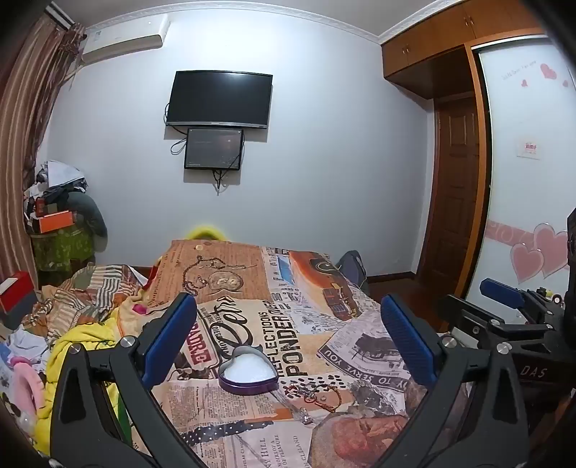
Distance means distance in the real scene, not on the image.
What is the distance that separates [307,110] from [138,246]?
5.577 feet

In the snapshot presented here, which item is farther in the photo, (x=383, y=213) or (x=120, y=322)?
(x=383, y=213)

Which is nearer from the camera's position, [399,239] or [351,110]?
[351,110]

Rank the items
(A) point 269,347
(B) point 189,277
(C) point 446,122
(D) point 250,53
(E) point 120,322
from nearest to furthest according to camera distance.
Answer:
(A) point 269,347 → (E) point 120,322 → (B) point 189,277 → (D) point 250,53 → (C) point 446,122

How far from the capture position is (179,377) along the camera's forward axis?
0.994 ft

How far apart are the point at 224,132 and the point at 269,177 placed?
47.1cm

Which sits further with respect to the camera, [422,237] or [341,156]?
[422,237]

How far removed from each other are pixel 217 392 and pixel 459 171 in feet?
7.511

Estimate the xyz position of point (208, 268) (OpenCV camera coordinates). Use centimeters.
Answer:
(-30.8, 14.0, 80.3)

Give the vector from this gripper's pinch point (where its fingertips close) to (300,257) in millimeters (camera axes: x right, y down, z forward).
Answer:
(53, 82, 872)

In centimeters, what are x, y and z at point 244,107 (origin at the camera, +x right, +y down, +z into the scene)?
(-31.0, -87.6, 135.6)

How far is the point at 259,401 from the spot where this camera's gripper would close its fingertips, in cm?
28.7

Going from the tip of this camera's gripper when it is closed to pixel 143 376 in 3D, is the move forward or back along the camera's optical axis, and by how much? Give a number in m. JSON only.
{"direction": "back", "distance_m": 0.076}

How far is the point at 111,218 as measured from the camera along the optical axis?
4.318 feet

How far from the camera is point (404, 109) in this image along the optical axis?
1761 mm

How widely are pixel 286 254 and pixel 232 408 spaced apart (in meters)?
0.788

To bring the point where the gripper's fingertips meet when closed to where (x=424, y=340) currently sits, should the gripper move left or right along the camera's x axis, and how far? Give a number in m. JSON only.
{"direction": "right", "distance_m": 0.056}

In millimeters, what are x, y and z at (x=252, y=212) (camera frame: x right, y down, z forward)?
(-275, -142, 1631)

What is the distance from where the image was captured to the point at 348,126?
1.658m

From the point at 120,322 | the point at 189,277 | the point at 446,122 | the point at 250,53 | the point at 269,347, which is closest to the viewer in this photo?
the point at 269,347

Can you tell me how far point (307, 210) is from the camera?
1.741m

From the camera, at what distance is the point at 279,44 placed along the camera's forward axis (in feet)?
4.364

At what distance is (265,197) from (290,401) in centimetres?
145.3

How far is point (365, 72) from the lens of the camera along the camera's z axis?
1.566 metres

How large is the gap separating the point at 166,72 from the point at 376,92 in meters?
1.820

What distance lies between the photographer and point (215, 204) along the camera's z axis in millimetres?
1544

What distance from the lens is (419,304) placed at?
5.605 feet
